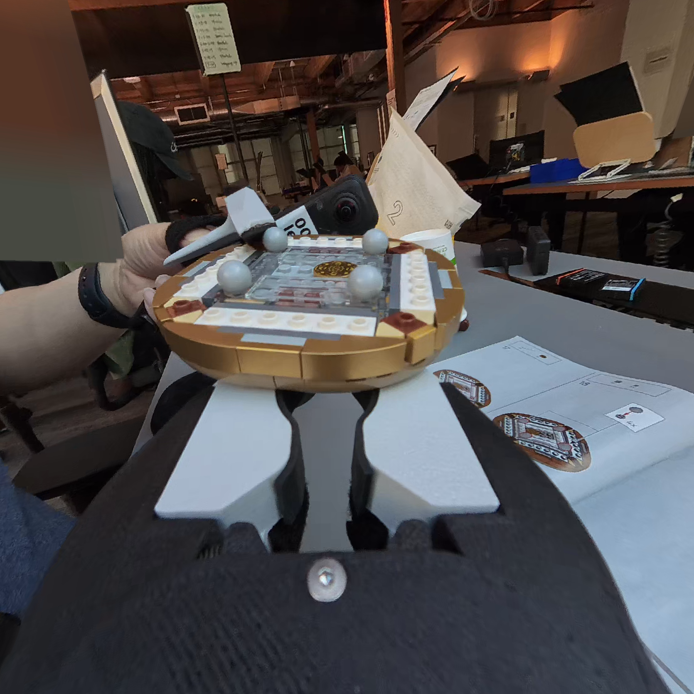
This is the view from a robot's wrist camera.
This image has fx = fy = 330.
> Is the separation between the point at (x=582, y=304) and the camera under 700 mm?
Yes.
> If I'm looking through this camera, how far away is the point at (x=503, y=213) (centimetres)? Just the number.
231.3
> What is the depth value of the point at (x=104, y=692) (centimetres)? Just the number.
3.9
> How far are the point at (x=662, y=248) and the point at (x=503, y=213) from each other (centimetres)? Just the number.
100.9
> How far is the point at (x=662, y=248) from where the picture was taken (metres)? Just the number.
1.473
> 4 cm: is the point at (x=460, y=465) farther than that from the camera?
Yes.
